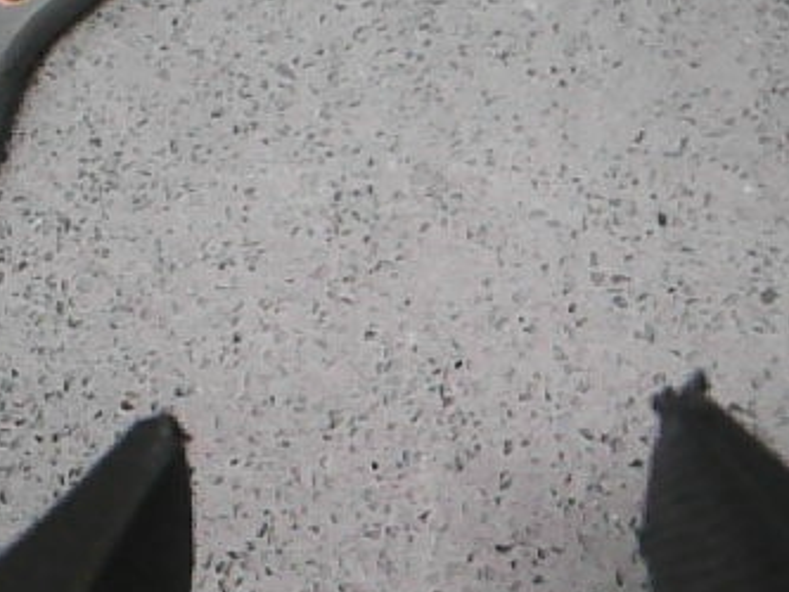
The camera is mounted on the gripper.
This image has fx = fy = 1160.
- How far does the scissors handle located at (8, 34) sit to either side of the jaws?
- Left by 10.6 centimetres.
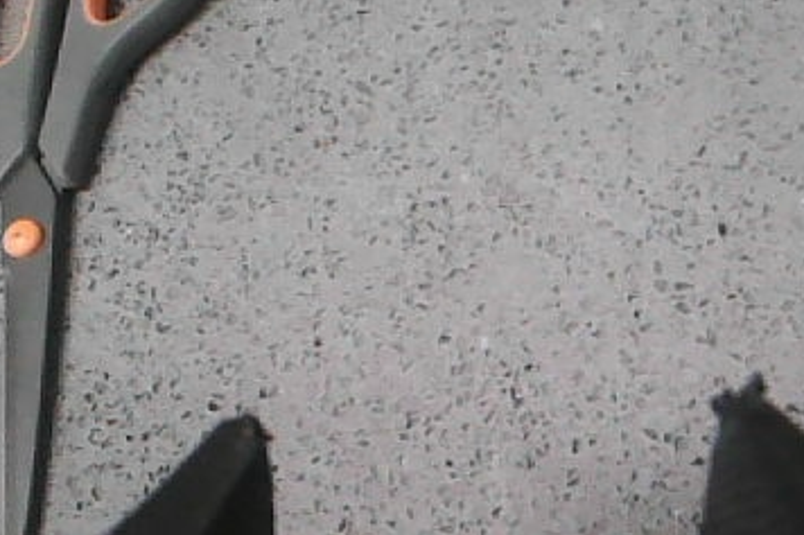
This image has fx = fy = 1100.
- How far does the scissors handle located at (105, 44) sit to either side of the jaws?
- Left by 10.5 centimetres.
